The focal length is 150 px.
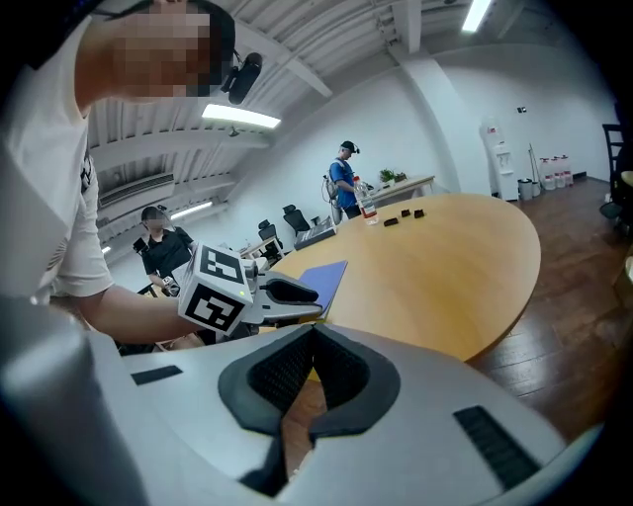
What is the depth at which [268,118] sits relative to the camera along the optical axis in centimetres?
161.7

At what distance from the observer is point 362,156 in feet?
7.626

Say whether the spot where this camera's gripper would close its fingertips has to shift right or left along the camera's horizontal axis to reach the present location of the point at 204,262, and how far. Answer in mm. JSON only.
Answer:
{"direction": "left", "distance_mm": 106}

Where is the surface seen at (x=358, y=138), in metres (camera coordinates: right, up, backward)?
(0.782, 1.960, -2.191)

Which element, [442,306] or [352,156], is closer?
[442,306]

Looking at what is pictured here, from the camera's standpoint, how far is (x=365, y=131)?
6.829ft

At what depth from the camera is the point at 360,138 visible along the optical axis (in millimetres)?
2179

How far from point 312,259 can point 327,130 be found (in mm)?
2853

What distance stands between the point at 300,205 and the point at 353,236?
297.5 centimetres

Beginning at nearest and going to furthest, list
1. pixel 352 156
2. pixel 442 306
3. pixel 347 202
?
pixel 442 306
pixel 347 202
pixel 352 156

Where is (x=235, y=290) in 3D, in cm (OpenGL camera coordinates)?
(-7.8, -3.9, -13.7)

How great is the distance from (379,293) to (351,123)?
2.999 m

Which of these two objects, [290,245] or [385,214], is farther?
[290,245]

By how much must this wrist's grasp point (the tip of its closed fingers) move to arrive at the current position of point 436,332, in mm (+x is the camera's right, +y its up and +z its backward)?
(151, -43, -25)

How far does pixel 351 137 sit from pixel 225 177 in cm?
344.7

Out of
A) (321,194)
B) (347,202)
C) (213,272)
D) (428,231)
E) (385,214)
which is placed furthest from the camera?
(321,194)

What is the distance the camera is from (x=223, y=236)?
4.655 metres

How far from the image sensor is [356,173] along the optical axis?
2521 mm

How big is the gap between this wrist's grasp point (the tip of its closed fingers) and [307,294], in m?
0.150

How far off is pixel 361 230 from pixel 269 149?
346.7 centimetres

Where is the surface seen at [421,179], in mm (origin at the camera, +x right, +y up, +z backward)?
(1251, 828, -1409)

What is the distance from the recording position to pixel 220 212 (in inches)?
183.39

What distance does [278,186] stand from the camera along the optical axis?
11.048ft

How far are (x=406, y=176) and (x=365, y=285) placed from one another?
2.601 m

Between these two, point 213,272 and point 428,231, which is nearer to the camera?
point 213,272

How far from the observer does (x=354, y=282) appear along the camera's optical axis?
0.313 meters

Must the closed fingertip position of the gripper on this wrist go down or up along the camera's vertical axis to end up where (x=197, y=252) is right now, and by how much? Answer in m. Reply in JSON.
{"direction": "up", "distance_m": 0.051}
